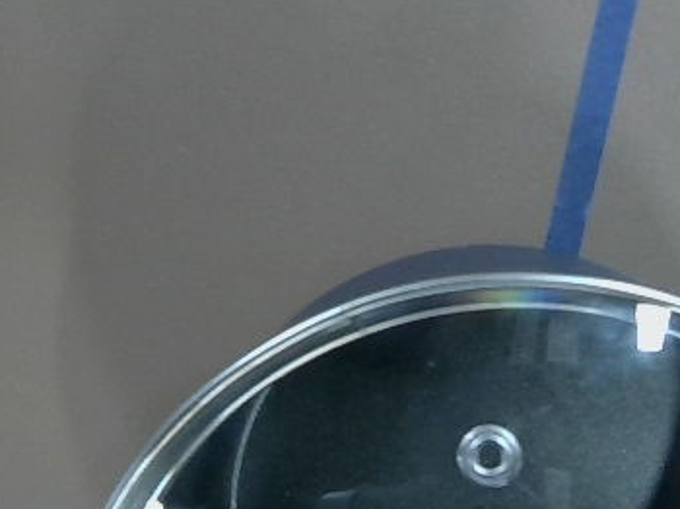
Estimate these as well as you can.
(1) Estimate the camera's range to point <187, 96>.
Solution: 0.248 m
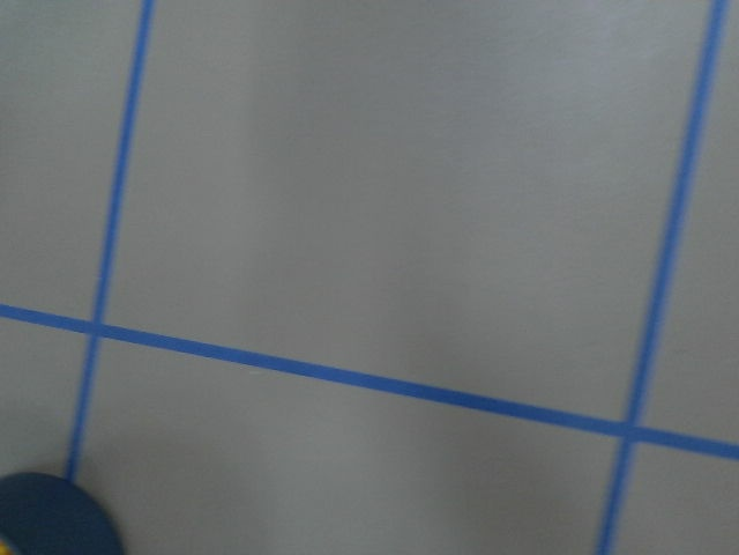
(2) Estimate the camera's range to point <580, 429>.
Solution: 0.355 m
